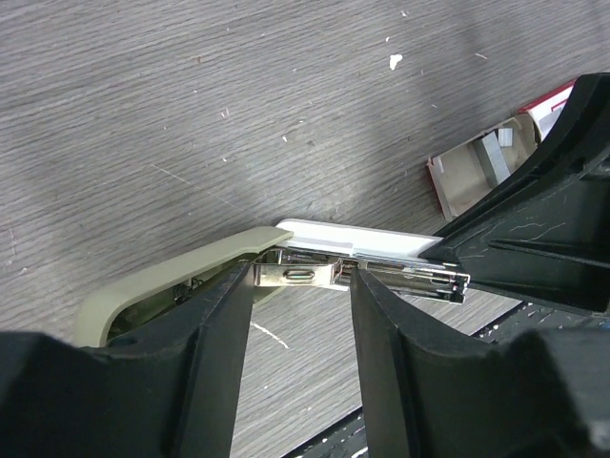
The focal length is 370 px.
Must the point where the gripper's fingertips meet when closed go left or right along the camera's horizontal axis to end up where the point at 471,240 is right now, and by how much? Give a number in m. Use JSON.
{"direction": "right", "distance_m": 0.078}

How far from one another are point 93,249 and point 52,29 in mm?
99

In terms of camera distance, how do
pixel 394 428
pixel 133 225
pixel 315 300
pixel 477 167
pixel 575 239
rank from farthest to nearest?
pixel 477 167 > pixel 315 300 > pixel 133 225 > pixel 575 239 > pixel 394 428

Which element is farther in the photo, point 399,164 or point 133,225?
point 399,164

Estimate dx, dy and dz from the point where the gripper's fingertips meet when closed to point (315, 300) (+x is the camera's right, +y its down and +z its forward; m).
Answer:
(0.008, 0.024, 0.069)

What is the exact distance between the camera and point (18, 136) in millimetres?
162

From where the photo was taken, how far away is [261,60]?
0.193 meters

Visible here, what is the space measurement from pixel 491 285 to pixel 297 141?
0.122 metres

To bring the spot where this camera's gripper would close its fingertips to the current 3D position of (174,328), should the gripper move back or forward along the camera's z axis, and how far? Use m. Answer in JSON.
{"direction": "back", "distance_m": 0.067}

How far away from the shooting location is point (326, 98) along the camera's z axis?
0.208 metres

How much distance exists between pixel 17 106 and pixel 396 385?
188mm

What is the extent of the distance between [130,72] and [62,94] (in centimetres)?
3.1

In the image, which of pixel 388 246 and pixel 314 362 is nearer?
pixel 388 246

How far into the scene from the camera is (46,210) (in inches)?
6.65

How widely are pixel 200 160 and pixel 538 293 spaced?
0.568 feet

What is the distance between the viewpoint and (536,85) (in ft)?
0.843

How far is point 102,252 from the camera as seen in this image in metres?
0.179

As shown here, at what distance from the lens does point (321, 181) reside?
21.2cm

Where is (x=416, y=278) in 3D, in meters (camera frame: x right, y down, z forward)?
(0.050, 0.021, 0.169)

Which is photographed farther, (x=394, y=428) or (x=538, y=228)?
(x=538, y=228)

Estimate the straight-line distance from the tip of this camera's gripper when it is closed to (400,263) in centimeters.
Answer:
5.0

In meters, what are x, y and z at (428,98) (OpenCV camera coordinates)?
(0.076, -0.081, 0.229)

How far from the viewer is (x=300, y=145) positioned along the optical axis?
20.6 centimetres

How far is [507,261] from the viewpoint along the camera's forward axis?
0.170m

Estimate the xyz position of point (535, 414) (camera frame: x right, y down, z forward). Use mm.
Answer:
(23, 18, 37)

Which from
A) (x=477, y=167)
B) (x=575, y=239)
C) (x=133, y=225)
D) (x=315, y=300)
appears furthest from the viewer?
(x=477, y=167)

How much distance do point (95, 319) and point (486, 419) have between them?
0.376 feet
